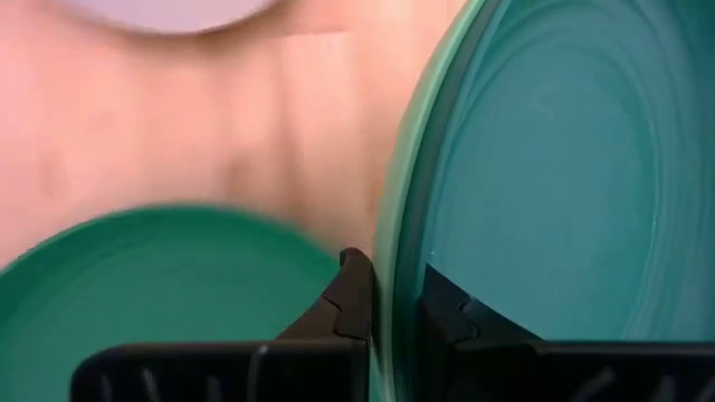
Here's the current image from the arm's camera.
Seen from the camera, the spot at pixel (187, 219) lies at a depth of 22.0 centimetres.
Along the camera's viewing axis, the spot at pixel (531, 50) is 11.4 centimetres out.
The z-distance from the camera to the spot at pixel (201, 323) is 22.9 centimetres.
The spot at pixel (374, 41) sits 24.8 centimetres from the camera.
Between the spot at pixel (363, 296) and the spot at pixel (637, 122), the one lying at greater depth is the spot at pixel (637, 122).
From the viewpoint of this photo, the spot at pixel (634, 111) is 13.7 centimetres away.
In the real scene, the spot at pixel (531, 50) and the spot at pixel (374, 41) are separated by 15.4 centimetres, point to point.
